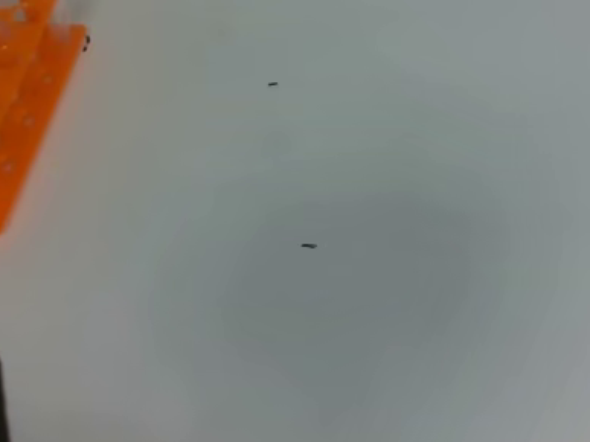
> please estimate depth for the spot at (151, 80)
The spot at (151, 80) sits about 54.7 cm away.
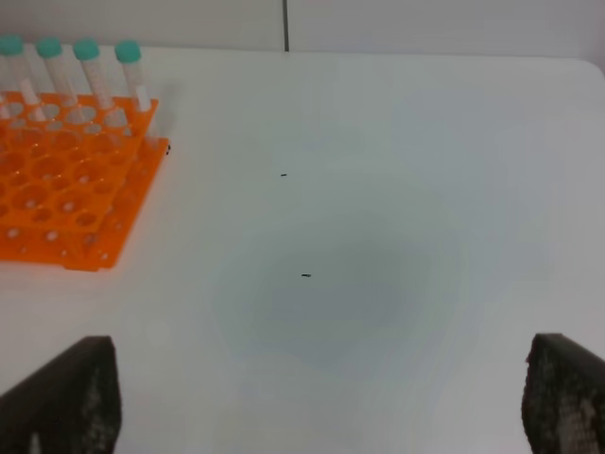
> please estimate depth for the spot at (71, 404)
The spot at (71, 404) sits about 9.8 cm away.
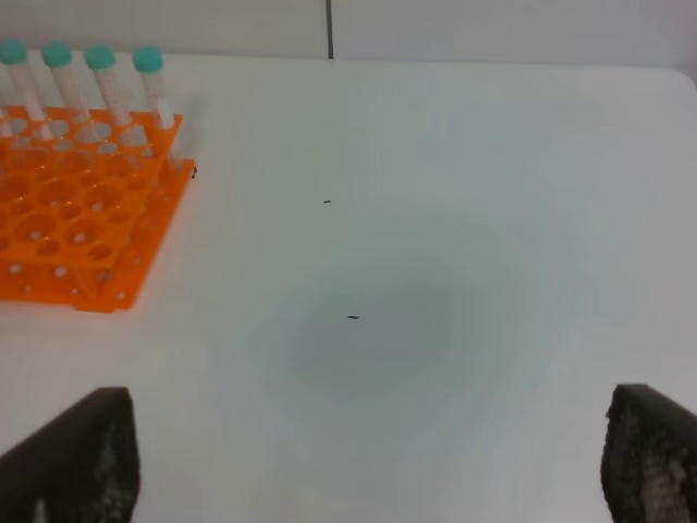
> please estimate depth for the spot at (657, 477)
The spot at (657, 477) sits about 10.3 cm away.
